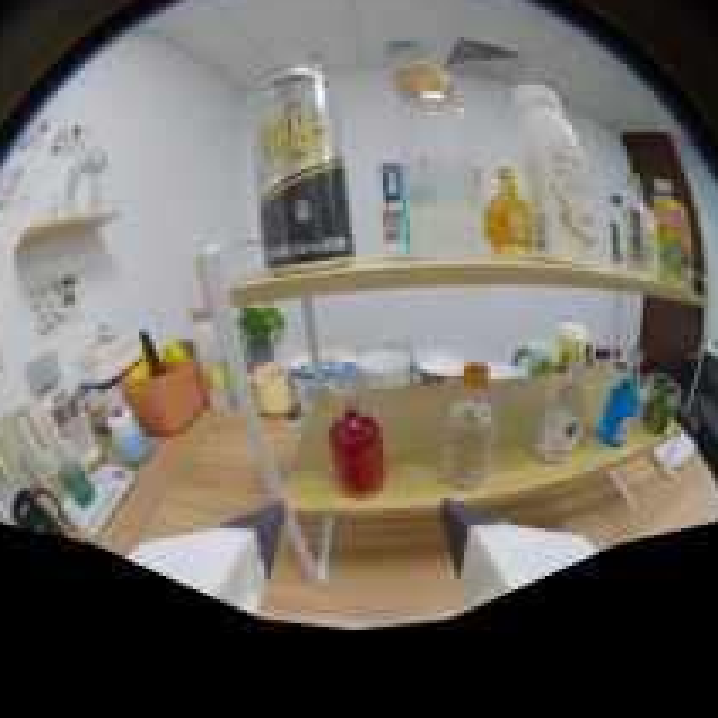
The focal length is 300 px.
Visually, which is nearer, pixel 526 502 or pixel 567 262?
pixel 567 262

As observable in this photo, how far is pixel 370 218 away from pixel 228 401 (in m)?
1.548

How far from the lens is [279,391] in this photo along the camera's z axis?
24.44 inches

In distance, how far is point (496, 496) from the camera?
19.7 centimetres

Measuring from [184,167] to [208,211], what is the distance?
1.060ft

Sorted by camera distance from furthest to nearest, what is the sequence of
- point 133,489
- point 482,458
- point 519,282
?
point 133,489
point 482,458
point 519,282

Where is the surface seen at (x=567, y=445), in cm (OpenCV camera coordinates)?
(17.6, 7.2, 19.6)

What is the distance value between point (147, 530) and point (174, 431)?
0.959 feet

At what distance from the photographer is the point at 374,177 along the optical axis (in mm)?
1667

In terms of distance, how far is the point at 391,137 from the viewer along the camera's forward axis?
5.075 ft

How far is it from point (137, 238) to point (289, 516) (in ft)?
3.740

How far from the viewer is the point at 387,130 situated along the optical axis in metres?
1.526

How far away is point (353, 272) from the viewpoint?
0.459 feet

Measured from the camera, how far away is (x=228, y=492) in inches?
16.50

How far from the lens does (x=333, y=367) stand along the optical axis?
595 mm

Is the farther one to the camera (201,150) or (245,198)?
(245,198)

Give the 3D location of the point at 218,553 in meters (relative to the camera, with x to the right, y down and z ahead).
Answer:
(-0.044, 0.062, 0.071)

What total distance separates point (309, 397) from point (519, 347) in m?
1.976

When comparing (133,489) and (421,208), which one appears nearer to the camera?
(421,208)

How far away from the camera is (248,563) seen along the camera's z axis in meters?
0.079

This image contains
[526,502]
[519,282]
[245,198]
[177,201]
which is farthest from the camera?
[245,198]

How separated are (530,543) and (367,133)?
7.051 feet

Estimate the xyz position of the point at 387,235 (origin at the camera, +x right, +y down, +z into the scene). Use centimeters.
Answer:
(18.8, -80.7, 180.8)
